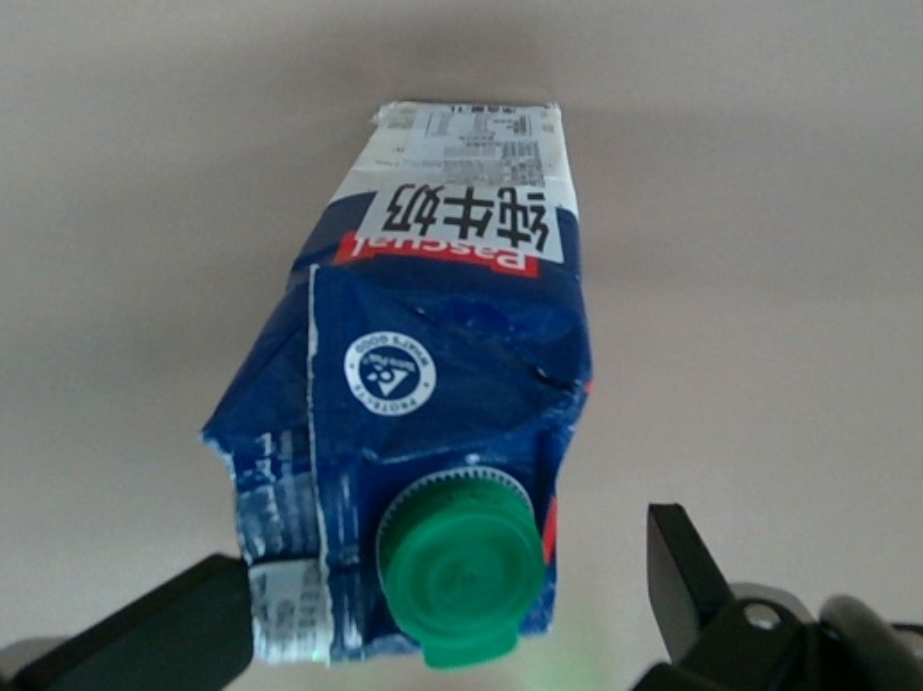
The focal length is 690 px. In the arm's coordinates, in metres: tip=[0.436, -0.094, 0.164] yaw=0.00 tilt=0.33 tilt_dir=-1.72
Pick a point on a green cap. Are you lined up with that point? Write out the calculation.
Green cap: pixel (460, 544)
Going straight down, the gripper lands at: (444, 517)
Gap right in the picture ≈ 0.007 m
Gap up in the picture ≈ 0.029 m (measured in the arm's xy plane; from this camera angle, the point appears below the landing spot)
Picture right, in the arm's axes = (cos(yaw), sin(yaw)) = (cos(0.00), sin(0.00)) = (1.000, 0.000)
Picture up, in the arm's axes = (-sin(yaw), cos(yaw)) = (0.000, 1.000)
Move = gap right × picture right + gap up × picture up = 0.007 × (1.000, 0.000) + 0.029 × (0.000, 1.000) = (0.007, 0.029) m
Goal = tip + move = (0.436, -0.094) + (0.007, 0.029) = (0.443, -0.065) m
Length of the move = √(0.007² + 0.029²) = 0.030 m
Lined up (within 0.02 m)? 0.030 ≥ 0.02, so no
